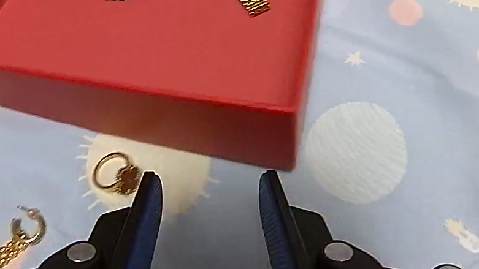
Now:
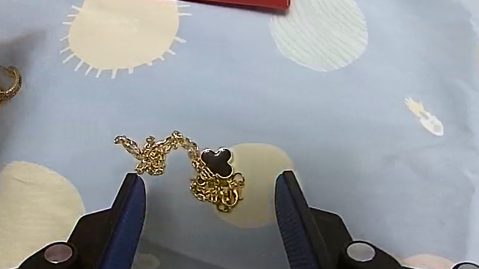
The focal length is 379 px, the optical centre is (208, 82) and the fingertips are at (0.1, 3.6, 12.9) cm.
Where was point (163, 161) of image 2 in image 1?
out of view
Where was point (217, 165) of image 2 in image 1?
out of view
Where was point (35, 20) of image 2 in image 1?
[46, 151]
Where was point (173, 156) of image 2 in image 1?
out of view
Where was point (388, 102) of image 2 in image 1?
[429, 227]
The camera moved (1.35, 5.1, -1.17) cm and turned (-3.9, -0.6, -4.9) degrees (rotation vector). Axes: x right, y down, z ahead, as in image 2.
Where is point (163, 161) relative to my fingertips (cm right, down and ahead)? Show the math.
Same point in image 1: out of view, so can't triangulate
Estimated depth ≈ 14.3 cm
Right of the camera = (x − centre x) × depth / focal length = (163 − 208) × 14.3 / 379 = -1.7 cm
Down from the camera = (y − centre y) × depth / focal length = (161 − 82) × 14.3 / 379 = 3.0 cm
Offset = (right, down, depth) − fingertips = (-1.7, 3.0, 14.3) − (0.1, 3.6, 12.9) = (-1.8, -0.6, 1.4) cm
Would the fingertips close on that exact spot? maybe
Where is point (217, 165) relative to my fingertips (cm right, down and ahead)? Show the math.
Same point in image 1: out of view, so can't triangulate
Estimated depth ≈ 14.0 cm
Right of the camera = (x − centre x) × depth / focal length = (217 − 208) × 14.0 / 379 = 0.3 cm
Down from the camera = (y − centre y) × depth / focal length = (165 − 82) × 14.0 / 379 = 3.1 cm
Offset = (right, down, depth) − fingertips = (0.3, 3.1, 14.0) − (0.1, 3.6, 12.9) = (0.2, -0.5, 1.1) cm
Would the fingertips close on that exact spot? maybe
